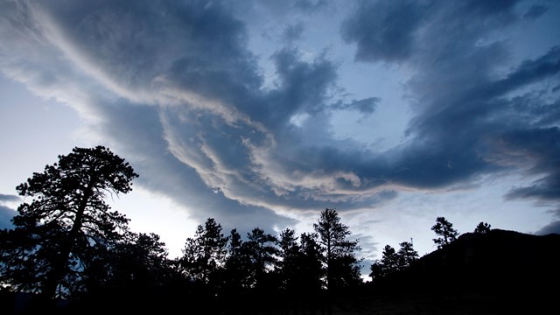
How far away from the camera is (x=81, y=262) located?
1794 cm

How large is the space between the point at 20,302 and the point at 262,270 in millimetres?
27860

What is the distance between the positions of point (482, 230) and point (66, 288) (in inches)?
2491

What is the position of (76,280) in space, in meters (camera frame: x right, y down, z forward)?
(-13.15, 7.95, 17.48)

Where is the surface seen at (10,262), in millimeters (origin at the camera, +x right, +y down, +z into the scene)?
(-16383, 6420, 16469)

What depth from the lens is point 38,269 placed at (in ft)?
54.6

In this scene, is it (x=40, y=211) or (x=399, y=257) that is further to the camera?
(x=399, y=257)

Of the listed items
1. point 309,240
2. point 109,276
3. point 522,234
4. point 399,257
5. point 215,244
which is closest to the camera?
point 109,276

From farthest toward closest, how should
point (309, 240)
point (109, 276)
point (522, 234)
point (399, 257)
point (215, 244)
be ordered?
1. point (399, 257)
2. point (215, 244)
3. point (309, 240)
4. point (522, 234)
5. point (109, 276)

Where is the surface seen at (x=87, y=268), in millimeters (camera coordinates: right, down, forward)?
(-12615, 7270, 17766)

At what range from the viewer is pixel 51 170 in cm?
1866

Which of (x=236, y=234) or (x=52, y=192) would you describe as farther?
(x=236, y=234)

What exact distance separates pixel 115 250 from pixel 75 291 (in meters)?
3.03

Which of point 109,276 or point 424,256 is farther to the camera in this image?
point 424,256

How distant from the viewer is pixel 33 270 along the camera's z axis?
16.5m

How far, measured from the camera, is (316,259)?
108ft

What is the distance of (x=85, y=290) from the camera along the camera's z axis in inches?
685

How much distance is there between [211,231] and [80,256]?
27386mm

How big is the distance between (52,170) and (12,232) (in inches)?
170

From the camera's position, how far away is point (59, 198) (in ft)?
61.5

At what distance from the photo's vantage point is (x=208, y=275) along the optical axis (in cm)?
4025

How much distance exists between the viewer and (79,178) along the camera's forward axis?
19.6m

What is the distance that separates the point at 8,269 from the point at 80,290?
4.12 meters
